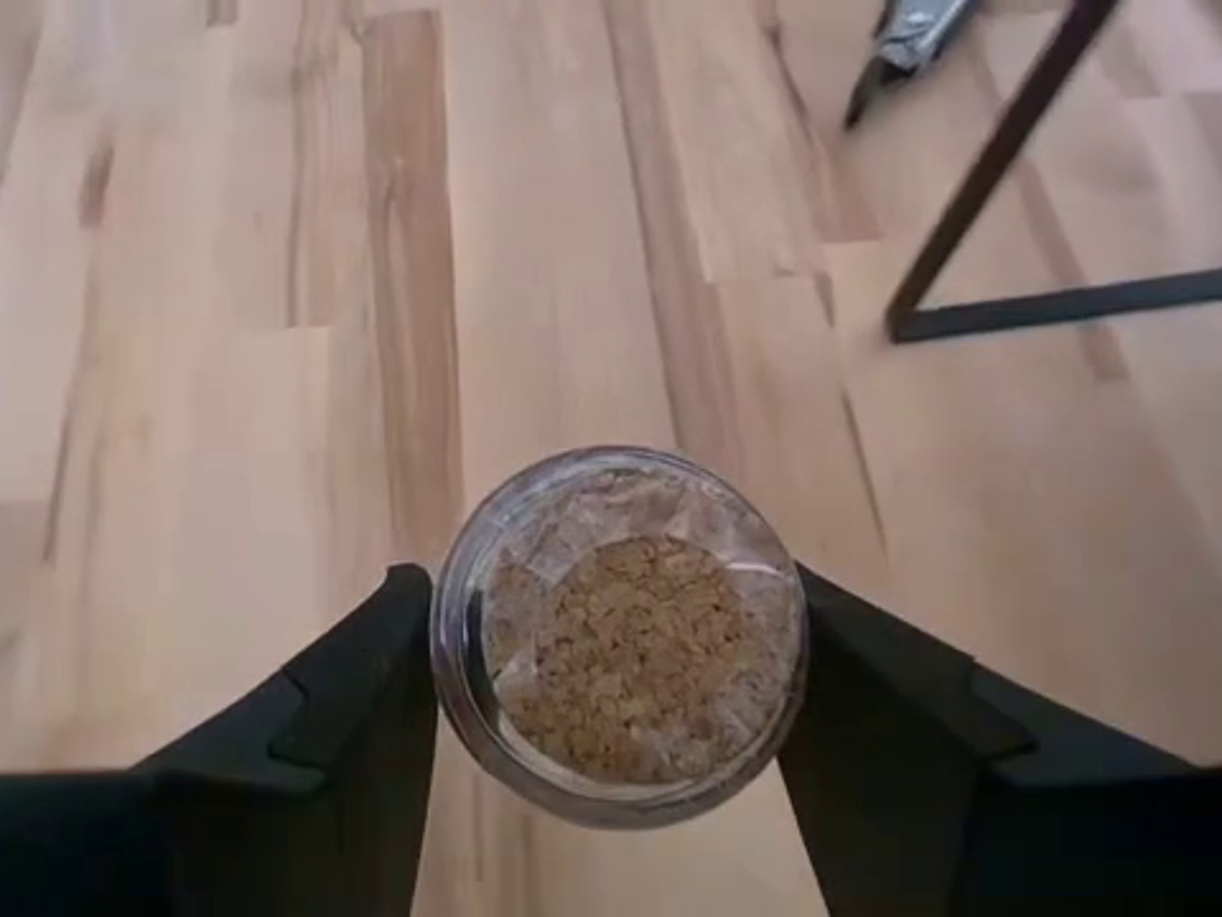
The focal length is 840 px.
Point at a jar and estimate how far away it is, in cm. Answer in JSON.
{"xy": [596, 497], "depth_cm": 8.4}
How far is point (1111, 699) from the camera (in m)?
0.228
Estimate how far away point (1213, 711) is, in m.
0.226
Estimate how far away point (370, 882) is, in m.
0.070
